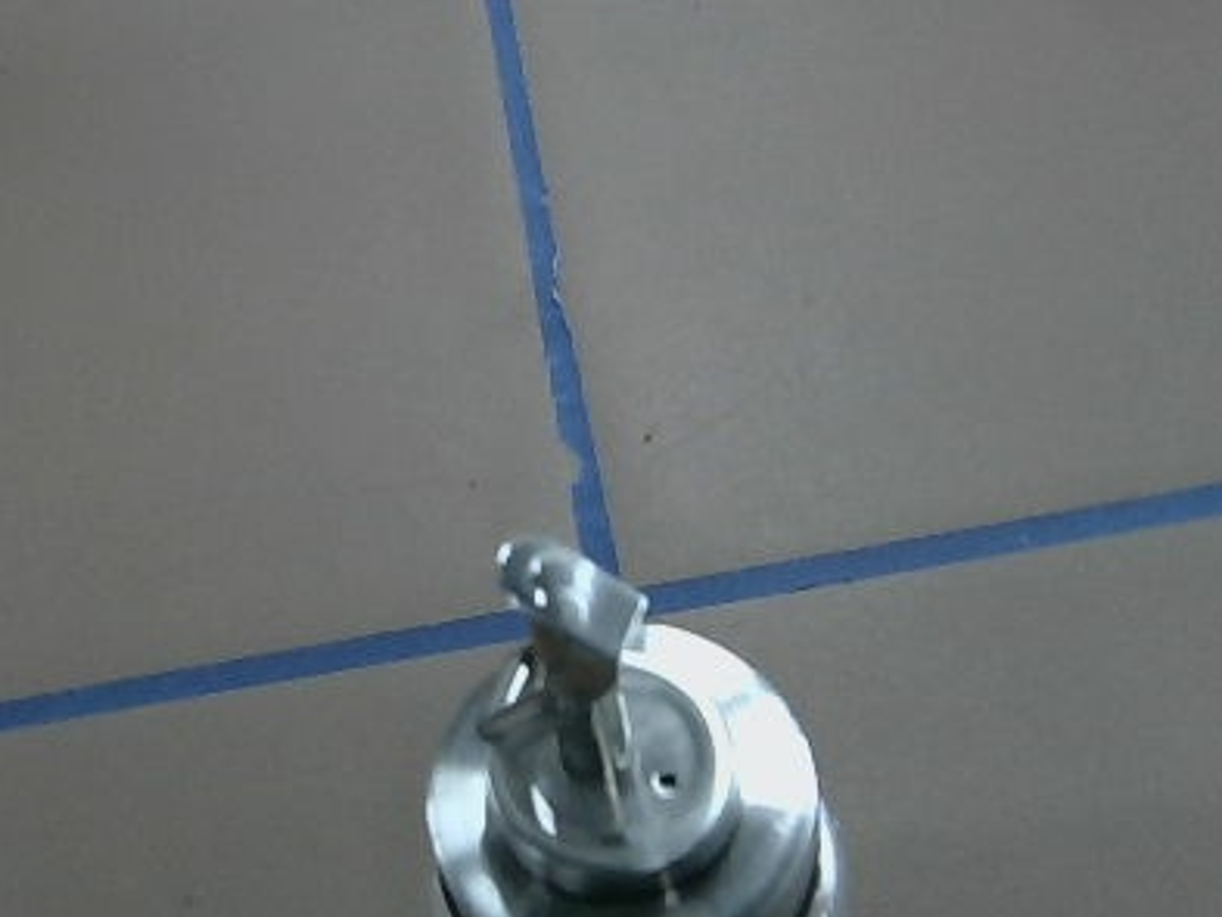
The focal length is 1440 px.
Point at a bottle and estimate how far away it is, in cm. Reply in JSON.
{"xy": [638, 868], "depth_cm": 17.5}
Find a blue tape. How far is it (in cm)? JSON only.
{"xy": [536, 200], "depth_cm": 50.9}
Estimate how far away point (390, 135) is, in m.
0.548
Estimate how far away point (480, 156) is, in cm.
53.1
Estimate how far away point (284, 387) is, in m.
0.475
